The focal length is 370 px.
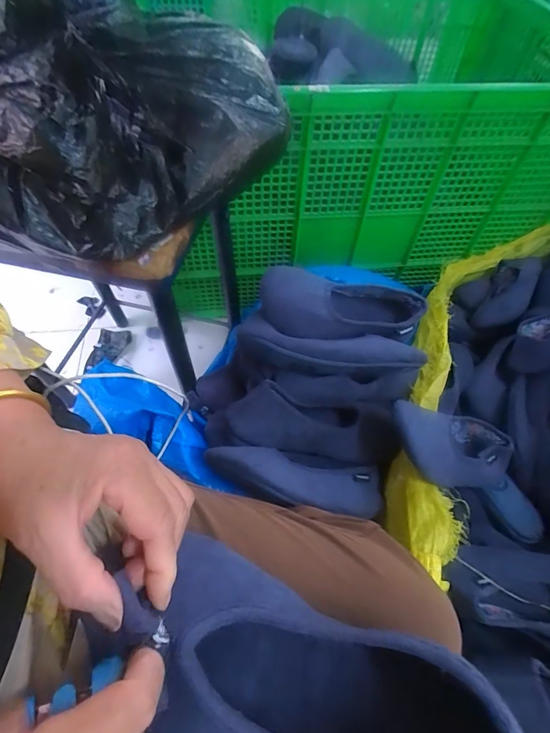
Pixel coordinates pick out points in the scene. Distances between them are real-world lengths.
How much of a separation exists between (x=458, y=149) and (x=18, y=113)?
75.8 centimetres

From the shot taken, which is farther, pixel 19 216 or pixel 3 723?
pixel 19 216

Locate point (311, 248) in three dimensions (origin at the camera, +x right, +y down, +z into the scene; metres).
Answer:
(0.088, -0.288, 0.911)

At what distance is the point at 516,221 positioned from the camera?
898 millimetres

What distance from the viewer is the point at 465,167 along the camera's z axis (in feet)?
2.54

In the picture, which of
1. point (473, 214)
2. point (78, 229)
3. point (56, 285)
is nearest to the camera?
point (78, 229)

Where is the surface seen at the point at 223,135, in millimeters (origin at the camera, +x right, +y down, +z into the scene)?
(-58, -263, 425)

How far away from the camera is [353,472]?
0.50 metres

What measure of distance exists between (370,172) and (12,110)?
0.64 m

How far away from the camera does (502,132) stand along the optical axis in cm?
71.3

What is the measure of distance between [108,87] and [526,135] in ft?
2.50

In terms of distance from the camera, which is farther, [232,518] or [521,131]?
[521,131]

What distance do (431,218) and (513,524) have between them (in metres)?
0.65

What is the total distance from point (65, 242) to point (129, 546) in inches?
10.31

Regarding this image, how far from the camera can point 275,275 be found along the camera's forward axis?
46.4 centimetres

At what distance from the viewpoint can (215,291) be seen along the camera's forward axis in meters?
0.97

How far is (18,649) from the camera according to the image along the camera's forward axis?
203 mm

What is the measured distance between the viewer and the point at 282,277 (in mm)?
467

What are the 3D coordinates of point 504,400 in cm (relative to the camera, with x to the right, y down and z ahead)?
(43.1, 6.4, 70.4)

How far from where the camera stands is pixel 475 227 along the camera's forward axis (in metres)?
0.90

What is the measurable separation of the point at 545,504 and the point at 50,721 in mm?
646

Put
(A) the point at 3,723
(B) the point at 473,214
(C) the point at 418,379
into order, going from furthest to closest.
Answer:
(B) the point at 473,214
(C) the point at 418,379
(A) the point at 3,723

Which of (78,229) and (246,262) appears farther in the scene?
(246,262)
